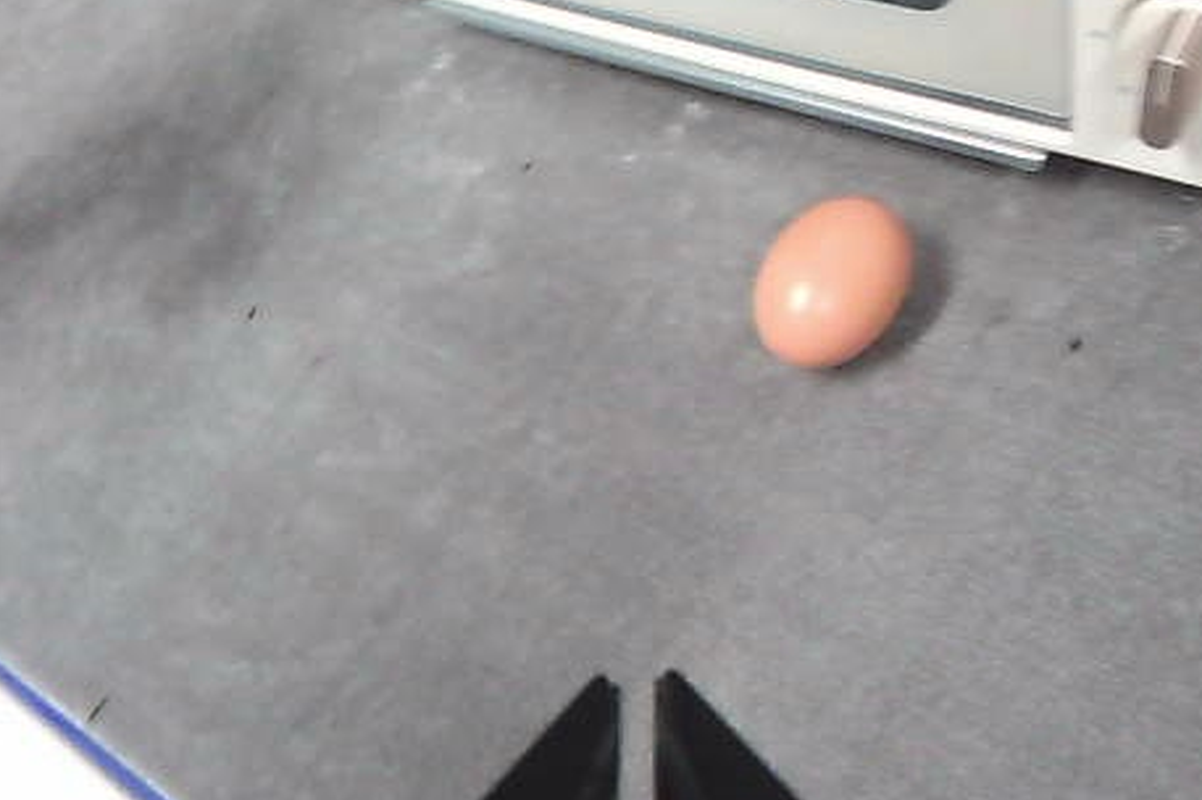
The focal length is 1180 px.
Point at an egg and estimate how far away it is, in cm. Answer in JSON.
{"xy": [835, 272], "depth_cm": 35.0}
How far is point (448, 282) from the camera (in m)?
0.44
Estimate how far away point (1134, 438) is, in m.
0.34
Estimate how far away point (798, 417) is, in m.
0.37
